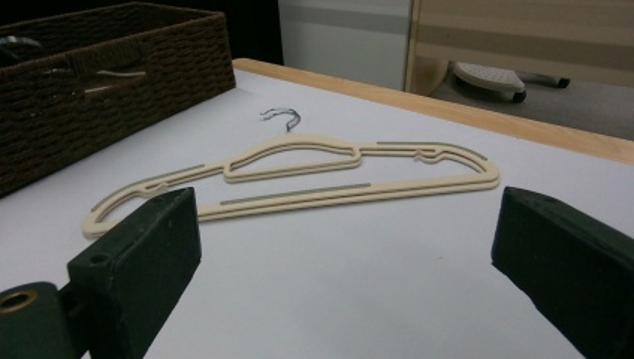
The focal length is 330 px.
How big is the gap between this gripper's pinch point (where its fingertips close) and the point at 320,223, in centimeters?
19.1

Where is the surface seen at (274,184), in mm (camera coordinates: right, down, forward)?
(-46, 6, 352)

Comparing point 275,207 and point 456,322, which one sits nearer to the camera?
point 456,322

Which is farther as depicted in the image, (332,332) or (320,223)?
(320,223)

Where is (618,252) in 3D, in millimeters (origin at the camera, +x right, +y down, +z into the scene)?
(58, 14, 63)

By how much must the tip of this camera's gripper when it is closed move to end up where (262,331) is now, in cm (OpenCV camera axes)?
(-4.6, 9.9, 11.2)

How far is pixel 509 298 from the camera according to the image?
0.757 feet

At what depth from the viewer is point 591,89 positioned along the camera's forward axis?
176.5 centimetres

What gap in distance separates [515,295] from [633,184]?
198mm

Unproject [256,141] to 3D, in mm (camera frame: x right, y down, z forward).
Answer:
(-78, -49, 422)

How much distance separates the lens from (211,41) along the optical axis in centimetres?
49.8

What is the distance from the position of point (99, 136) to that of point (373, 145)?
349 mm

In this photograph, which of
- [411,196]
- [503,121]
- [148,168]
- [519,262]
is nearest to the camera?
[519,262]

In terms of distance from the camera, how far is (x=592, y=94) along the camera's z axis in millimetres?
1715

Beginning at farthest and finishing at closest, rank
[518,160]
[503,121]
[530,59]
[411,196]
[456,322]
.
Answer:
[530,59] > [503,121] > [518,160] > [411,196] > [456,322]

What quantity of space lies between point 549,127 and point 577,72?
0.991 metres

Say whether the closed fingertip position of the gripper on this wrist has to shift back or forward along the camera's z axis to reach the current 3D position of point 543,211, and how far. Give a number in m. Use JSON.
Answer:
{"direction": "back", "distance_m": 0.033}

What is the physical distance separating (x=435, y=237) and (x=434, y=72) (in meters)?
1.721

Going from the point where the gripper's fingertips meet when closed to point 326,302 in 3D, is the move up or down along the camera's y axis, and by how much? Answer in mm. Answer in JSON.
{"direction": "down", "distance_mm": 84}

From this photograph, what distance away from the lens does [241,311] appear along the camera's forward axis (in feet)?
0.775

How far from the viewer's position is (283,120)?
461mm

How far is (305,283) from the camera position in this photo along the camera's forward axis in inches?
9.93

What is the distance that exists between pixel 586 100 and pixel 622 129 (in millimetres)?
288

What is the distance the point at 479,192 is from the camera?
32.0 cm

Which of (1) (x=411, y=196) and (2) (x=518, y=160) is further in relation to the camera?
(2) (x=518, y=160)

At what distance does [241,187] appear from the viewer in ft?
1.154

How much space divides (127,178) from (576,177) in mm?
484
